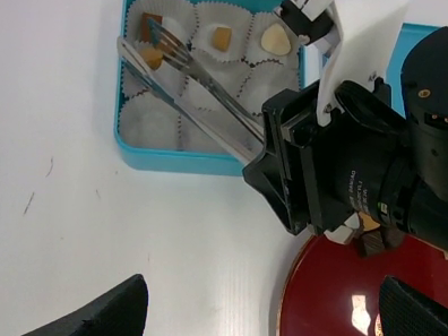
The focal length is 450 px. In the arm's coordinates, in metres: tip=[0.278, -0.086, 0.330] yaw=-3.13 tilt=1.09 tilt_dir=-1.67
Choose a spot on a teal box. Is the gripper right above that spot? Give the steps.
Teal box: pixel (141, 158)
Going straight down, the gripper lands at: (203, 310)
Error right in the image ≈ -0.065 m
Error up in the image ≈ 0.143 m
Image right, in the arm's axes = (cos(yaw), sin(yaw)) = (cos(-3.13), sin(-3.13)) = (-1.000, -0.012)
Image up, in the arm's axes = (-sin(yaw), cos(yaw)) = (0.012, -1.000)
Move = error right × image right + error up × image up = -0.065 × (-1.000, -0.012) + 0.143 × (0.012, -1.000) = (0.067, -0.142) m
Goal = tip + move = (0.278, -0.086) + (0.067, -0.142) = (0.345, -0.228) m
Length of the move = √(0.067² + (-0.142)²) = 0.157 m
Lined up (within 0.02 m)? 0.157 ≥ 0.02, so no
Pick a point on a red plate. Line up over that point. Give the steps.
Red plate: pixel (328, 313)
Going straight down, the gripper lands at: (203, 310)
Error right in the image ≈ 0.132 m
Error up in the image ≈ -0.004 m
Image right, in the arm's axes = (cos(yaw), sin(yaw)) = (cos(-3.13), sin(-3.13)) = (-1.000, -0.012)
Image up, in the arm's axes = (-sin(yaw), cos(yaw)) = (0.012, -1.000)
Move = error right × image right + error up × image up = 0.132 × (-1.000, -0.012) + (-0.004) × (0.012, -1.000) = (-0.132, 0.002) m
Goal = tip + move = (0.278, -0.086) + (-0.132, 0.002) = (0.146, -0.084) m
Length of the move = √((-0.132)² + 0.002²) = 0.132 m
Lined up to begin with (within 0.02 m)? 0.132 ≥ 0.02, so no
